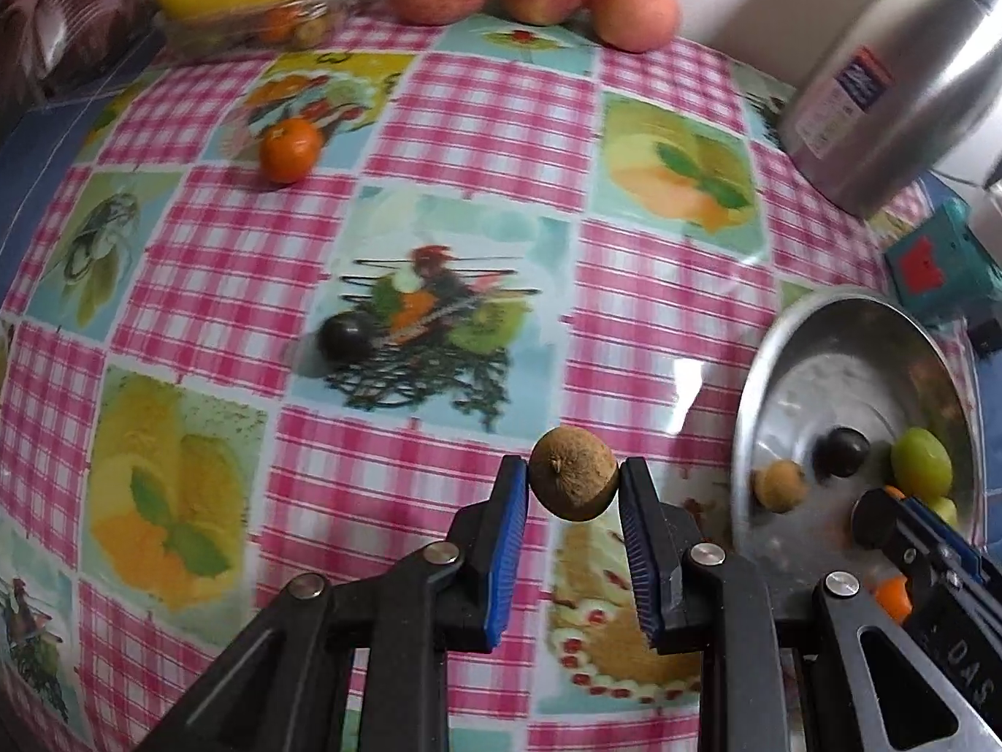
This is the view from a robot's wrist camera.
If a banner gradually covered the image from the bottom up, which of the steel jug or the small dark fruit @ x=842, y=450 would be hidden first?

the small dark fruit

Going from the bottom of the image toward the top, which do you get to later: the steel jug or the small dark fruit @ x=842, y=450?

the steel jug

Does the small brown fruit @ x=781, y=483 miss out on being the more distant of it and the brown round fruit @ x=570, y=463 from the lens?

no

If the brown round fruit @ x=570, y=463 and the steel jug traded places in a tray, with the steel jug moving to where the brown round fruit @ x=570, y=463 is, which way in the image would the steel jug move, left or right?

left

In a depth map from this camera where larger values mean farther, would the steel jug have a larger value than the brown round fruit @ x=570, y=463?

yes

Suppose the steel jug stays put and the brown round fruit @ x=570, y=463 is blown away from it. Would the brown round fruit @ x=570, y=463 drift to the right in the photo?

no

